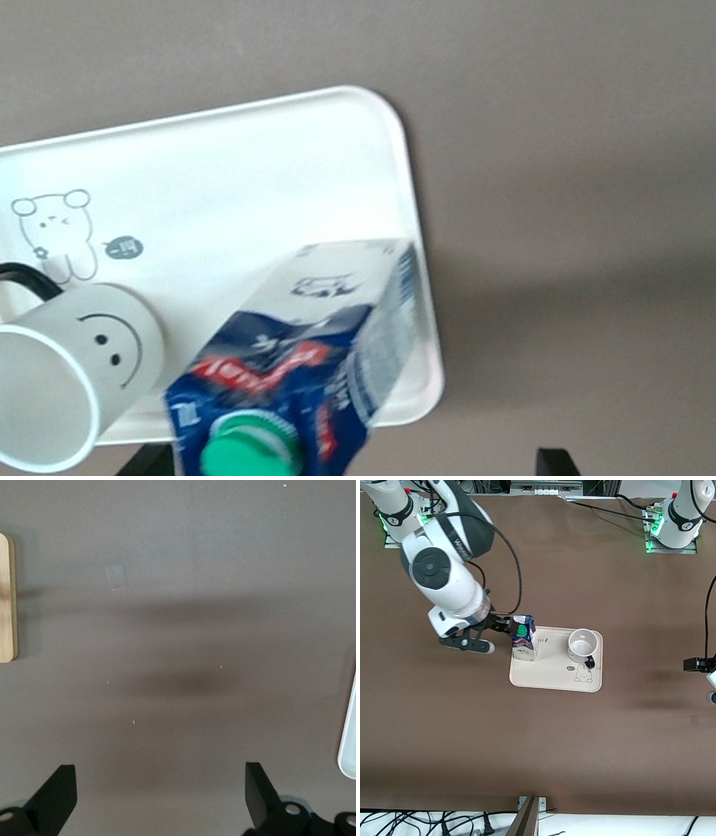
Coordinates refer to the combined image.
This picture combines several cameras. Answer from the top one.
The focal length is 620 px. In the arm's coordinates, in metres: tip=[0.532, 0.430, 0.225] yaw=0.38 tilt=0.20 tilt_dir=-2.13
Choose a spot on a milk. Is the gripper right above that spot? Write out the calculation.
Milk: at (287, 413)
Where the gripper would land: (439, 252)
Gap right in the image ≈ -0.035 m
Gap up in the image ≈ -0.011 m
Image right, in the arm's axes = (cos(yaw), sin(yaw)) = (cos(0.38), sin(0.38)) = (0.929, 0.371)
Image up, in the arm's axes = (-sin(yaw), cos(yaw)) = (-0.371, 0.929)
Move = gap right × image right + gap up × image up = -0.035 × (0.929, 0.371) + (-0.011) × (-0.371, 0.929) = (-0.028, -0.023) m
Target = tip + move = (0.532, 0.430) + (-0.028, -0.023) = (0.504, 0.407) m
Length of the move = √((-0.028)² + (-0.023)²) = 0.036 m
Lined up (within 0.02 m)? 0.036 ≥ 0.02, so no
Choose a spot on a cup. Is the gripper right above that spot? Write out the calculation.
Cup: at (51, 381)
Where the gripper would land: (439, 252)
Gap right in the image ≈ -0.257 m
Gap up in the image ≈ -0.089 m
Image right, in the arm's axes = (cos(yaw), sin(yaw)) = (cos(0.38), sin(0.38)) = (0.929, 0.371)
Image up, in the arm's axes = (-sin(yaw), cos(yaw)) = (-0.371, 0.929)
Move = gap right × image right + gap up × image up = -0.257 × (0.929, 0.371) + (-0.089) × (-0.371, 0.929) = (-0.206, -0.178) m
Target = tip + move = (0.532, 0.430) + (-0.206, -0.178) = (0.326, 0.252) m
Length of the move = √((-0.206)² + (-0.178)²) = 0.272 m
Lined up (within 0.02 m)? 0.272 ≥ 0.02, so no
